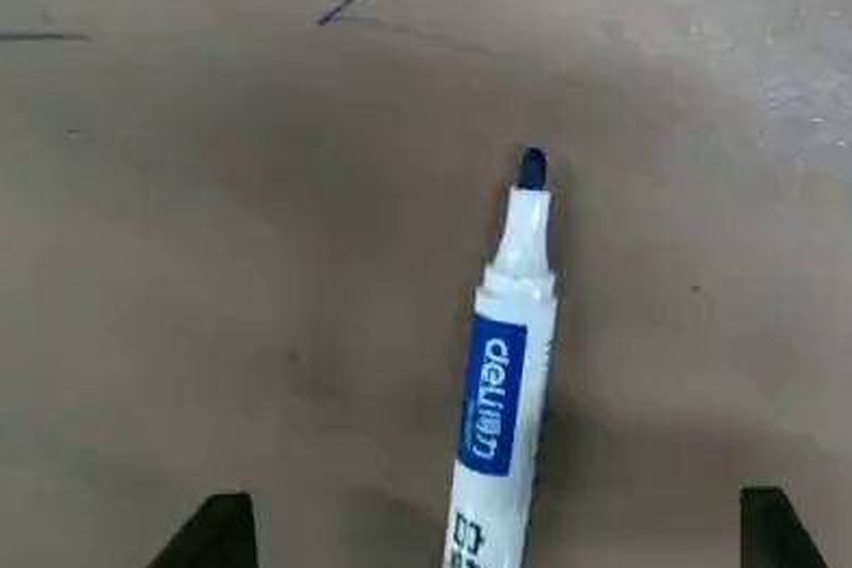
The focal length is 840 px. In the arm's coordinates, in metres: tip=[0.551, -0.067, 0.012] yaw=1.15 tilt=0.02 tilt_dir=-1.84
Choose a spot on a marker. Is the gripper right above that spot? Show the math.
Marker: at (512, 317)
Spot straight below the gripper: (505, 497)
Error right in the image: about 0.002 m
Error up in the image: about 0.035 m
Image right, in the arm's axes = (cos(yaw), sin(yaw)) = (cos(1.15), sin(1.15)) = (0.408, 0.913)
Image up, in the arm's axes = (-sin(yaw), cos(yaw)) = (-0.913, 0.408)
Move = error right * image right + error up * image up = 0.002 * (0.408, 0.913) + 0.035 * (-0.913, 0.408) = (-0.031, 0.016) m
Target = tip + move = (0.551, -0.067) + (-0.031, 0.016) = (0.520, -0.051) m
Distance to move = sqrt((-0.031)^2 + 0.016^2) = 0.035 m
Lined up (within 0.02 m)? 0.035 >= 0.02, so no
